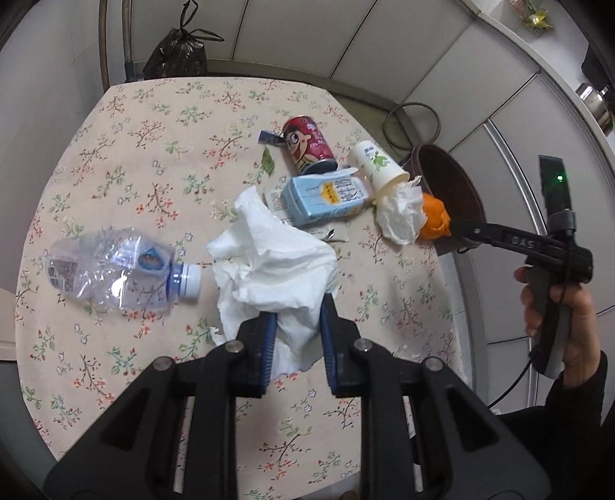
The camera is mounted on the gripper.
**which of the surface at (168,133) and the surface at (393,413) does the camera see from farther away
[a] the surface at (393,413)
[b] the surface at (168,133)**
b

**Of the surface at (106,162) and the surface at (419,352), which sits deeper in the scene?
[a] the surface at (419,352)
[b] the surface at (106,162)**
a

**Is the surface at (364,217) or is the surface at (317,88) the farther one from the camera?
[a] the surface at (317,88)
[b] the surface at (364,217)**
a

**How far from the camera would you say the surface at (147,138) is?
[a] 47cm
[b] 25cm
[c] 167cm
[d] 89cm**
b

